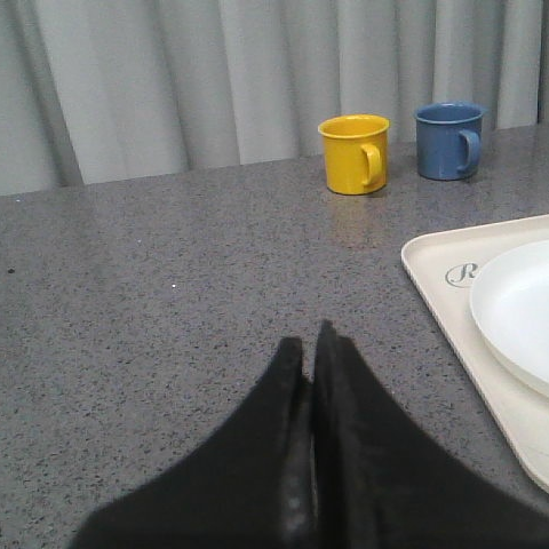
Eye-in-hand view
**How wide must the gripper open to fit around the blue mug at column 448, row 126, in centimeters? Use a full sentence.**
The span of the blue mug at column 448, row 126 from edge to edge is 7.2 centimeters.

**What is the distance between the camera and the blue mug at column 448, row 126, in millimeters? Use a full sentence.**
In camera coordinates, the blue mug at column 448, row 126 has a depth of 585 millimeters.

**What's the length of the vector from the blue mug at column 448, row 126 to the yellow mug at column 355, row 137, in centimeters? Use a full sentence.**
The estimated distance from the yellow mug at column 355, row 137 to the blue mug at column 448, row 126 is 10.1 centimeters.

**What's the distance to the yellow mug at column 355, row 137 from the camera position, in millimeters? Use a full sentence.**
The camera sees the yellow mug at column 355, row 137 at a depth of 571 millimeters.

